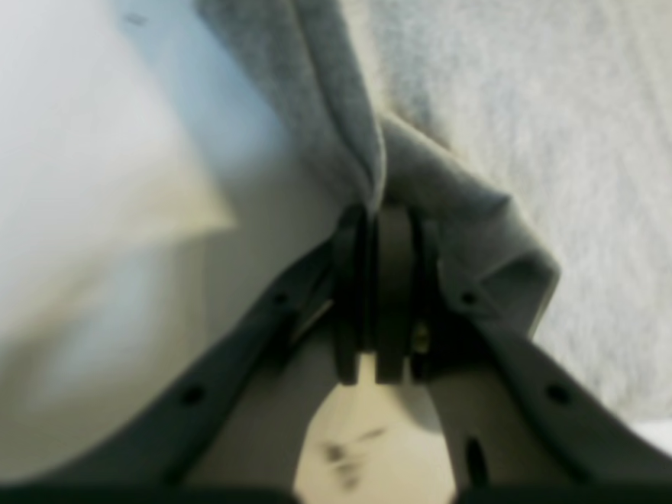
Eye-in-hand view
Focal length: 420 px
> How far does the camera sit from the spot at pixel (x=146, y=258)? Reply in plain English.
Roughly 4.4 in from the viewpoint.
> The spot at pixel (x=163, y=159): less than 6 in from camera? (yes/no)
yes
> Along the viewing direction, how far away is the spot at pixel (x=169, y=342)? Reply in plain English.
Close to 4.4 in.
